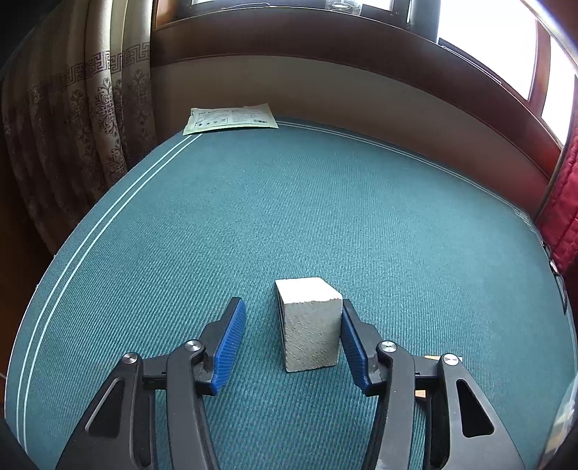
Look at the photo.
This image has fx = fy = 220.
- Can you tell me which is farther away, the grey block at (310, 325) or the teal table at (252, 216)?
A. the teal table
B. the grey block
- A
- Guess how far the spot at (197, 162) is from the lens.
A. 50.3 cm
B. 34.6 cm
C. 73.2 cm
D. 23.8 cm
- D
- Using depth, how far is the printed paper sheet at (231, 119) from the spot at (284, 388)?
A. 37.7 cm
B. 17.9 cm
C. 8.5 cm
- A
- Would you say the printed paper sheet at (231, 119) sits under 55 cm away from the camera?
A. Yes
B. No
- A
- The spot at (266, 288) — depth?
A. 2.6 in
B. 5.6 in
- B
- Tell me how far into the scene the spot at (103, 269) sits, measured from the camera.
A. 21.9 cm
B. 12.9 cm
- B
